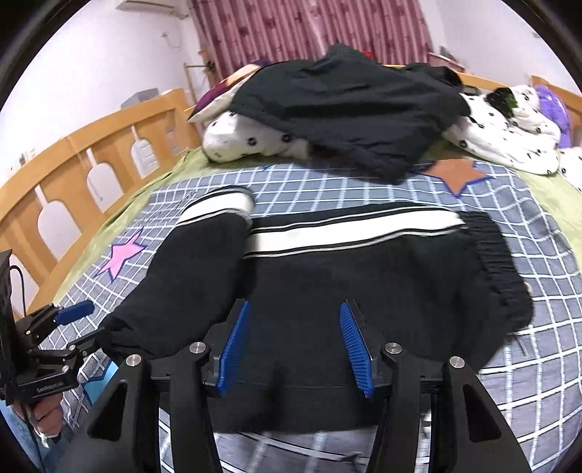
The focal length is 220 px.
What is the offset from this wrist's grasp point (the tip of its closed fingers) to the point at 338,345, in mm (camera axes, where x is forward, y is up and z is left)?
(43, -44, -35)

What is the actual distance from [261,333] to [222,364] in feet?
0.445

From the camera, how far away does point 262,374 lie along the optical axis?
0.169 meters

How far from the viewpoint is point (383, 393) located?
0.197ft

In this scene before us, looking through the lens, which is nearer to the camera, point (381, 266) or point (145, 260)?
point (381, 266)

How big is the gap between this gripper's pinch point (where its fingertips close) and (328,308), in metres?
0.079

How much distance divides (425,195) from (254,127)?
450 mm

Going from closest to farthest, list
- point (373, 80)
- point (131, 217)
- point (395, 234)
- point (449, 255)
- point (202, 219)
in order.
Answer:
point (449, 255), point (395, 234), point (202, 219), point (373, 80), point (131, 217)

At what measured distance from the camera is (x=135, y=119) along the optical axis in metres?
0.656

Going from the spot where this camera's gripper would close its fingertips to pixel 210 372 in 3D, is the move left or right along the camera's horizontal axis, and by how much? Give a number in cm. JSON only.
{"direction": "left", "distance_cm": 2.9}

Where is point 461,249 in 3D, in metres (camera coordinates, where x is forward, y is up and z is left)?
(0.187, -0.001, -0.173)

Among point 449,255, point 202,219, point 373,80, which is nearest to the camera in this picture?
point 449,255

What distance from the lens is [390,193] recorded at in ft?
1.158

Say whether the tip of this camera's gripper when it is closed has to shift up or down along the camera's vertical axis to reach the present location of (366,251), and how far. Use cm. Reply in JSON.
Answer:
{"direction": "up", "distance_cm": 3.3}

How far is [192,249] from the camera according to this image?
256 mm

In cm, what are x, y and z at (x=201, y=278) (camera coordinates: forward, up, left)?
(22.3, -3.2, 10.0)

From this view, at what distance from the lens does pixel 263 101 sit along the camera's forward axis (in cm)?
44.0

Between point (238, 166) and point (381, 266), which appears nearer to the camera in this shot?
point (381, 266)

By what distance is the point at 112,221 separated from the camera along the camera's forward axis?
0.600m

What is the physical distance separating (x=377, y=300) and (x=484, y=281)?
117 mm

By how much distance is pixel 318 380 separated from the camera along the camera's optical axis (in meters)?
0.158

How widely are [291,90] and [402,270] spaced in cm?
44.4

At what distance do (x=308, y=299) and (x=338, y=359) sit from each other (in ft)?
0.222

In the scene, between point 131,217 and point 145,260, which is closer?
point 145,260

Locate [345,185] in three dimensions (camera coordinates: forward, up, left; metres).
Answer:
(0.401, 0.117, -0.095)

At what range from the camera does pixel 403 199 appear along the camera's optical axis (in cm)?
33.6

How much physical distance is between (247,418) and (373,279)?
17.2 cm
